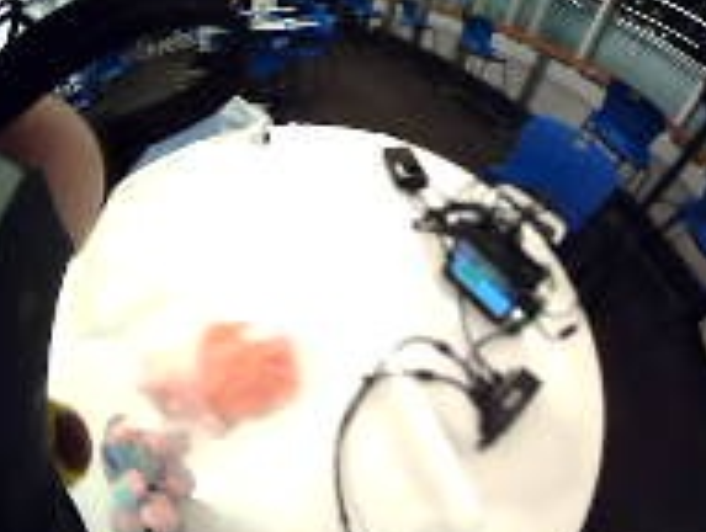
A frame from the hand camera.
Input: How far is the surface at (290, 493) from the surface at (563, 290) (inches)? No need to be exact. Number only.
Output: 20
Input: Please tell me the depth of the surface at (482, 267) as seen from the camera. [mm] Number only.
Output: 374
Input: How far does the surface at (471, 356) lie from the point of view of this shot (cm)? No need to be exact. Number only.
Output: 37
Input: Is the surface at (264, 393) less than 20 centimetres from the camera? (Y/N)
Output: N
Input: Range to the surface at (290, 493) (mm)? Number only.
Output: 264
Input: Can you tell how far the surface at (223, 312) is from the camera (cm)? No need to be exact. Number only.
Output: 39
